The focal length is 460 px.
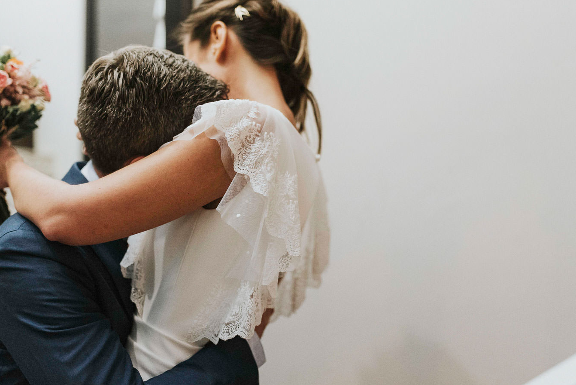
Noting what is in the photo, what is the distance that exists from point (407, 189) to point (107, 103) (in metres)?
0.97

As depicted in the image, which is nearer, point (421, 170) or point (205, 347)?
point (205, 347)

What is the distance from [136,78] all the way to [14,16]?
717 millimetres

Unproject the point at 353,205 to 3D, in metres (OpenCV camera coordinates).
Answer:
(0.22, 0.04, 1.56)

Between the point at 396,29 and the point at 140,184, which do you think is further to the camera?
the point at 396,29

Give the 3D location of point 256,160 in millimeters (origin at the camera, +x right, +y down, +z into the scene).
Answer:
(-55, -55, 798)

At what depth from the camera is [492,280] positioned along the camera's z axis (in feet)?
4.46

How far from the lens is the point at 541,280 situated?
1301 mm

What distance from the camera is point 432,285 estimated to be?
4.74ft

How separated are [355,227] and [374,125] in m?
0.34

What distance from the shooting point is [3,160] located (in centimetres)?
96

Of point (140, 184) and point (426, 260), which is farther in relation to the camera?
point (426, 260)

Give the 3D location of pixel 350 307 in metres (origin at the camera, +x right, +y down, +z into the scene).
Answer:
(0.21, 0.38, 1.56)

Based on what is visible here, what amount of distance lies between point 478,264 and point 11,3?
1.52m

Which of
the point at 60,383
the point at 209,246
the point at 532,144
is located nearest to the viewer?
the point at 60,383

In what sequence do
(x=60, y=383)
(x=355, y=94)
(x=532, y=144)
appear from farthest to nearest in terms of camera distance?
(x=355, y=94), (x=532, y=144), (x=60, y=383)

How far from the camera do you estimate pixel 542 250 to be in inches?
51.1

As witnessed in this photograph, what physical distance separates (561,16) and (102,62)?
120 cm

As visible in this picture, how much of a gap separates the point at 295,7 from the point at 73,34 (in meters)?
0.76

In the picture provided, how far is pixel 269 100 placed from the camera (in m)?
1.18

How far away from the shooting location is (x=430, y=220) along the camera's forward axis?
4.74 feet

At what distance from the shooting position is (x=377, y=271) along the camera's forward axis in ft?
4.99

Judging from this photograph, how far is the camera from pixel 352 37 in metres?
1.55
